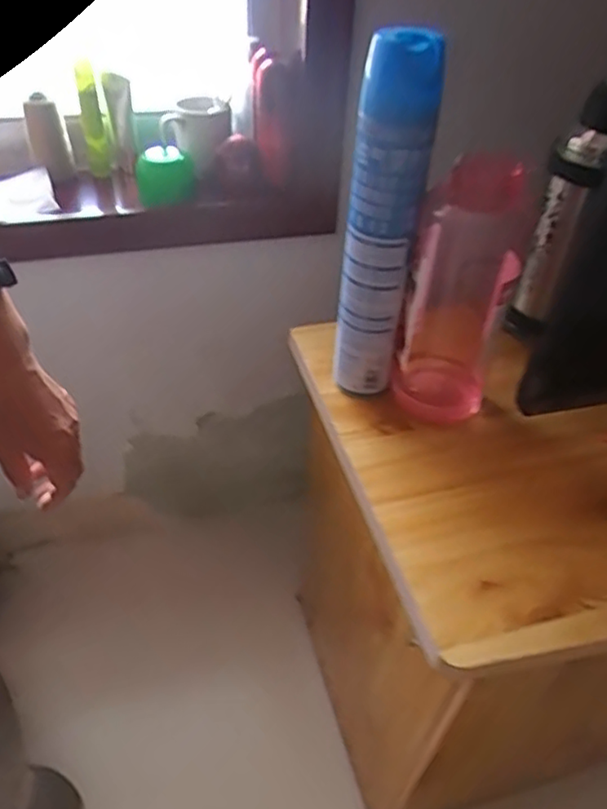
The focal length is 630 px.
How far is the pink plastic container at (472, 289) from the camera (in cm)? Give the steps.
Edges: (493, 154), (424, 421)
Actual size: about 26.7 cm
Size in pixels = sqrt((493 - 424)^2 + (421 - 154)^2) = 276 px
Depth = focal length * actual size / size in pixels = 630 * 26.7 / 276 = 60.9 cm
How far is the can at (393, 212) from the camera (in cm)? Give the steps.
Edges: (412, 25), (356, 394)
Actual size: about 33.8 cm
Size in pixels = sqrt((412 - 356)^2 + (394 - 25)^2) = 373 px
Depth = focal length * actual size / size in pixels = 630 * 33.8 / 373 = 57.1 cm
